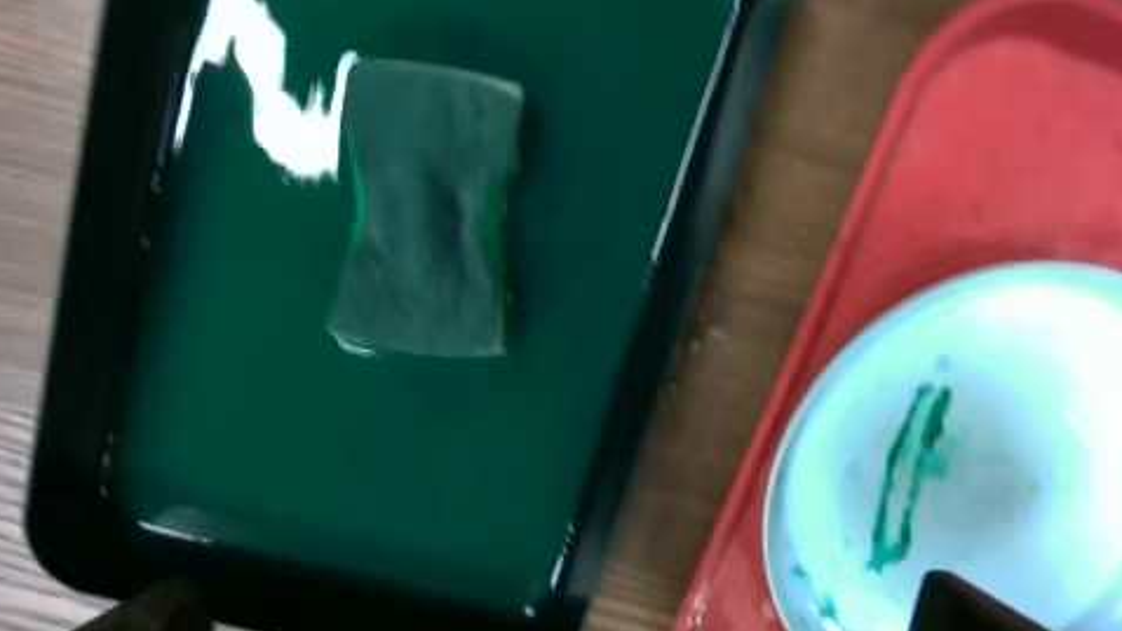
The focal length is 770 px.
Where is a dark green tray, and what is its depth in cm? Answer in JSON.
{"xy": [379, 496], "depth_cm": 28.5}
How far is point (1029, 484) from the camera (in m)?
0.29
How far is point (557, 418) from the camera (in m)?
0.28
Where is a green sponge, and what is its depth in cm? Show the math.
Position in the image: (430, 113)
Edge pixels: (414, 352), (435, 67)
Apparent size = sqrt((435 - 414)**2 + (352 - 67)**2) = 286 px
Real size ~ 8.8 cm
Depth = focal length * real size / apparent size = 770 * 8.8 / 286 = 23.7 cm
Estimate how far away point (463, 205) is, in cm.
24.0
